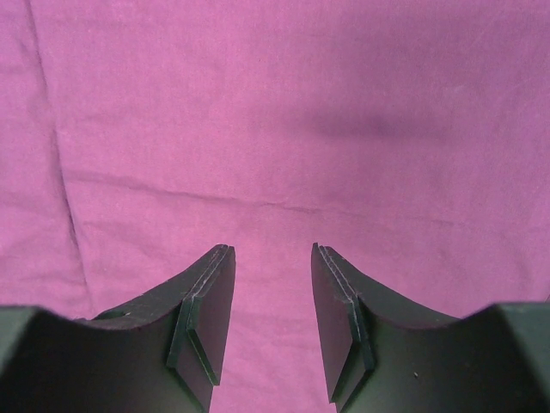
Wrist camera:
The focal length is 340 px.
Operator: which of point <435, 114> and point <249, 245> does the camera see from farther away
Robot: point <249, 245>
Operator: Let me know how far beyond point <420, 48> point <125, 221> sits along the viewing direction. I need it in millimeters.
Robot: 63 mm
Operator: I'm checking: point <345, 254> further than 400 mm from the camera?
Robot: no
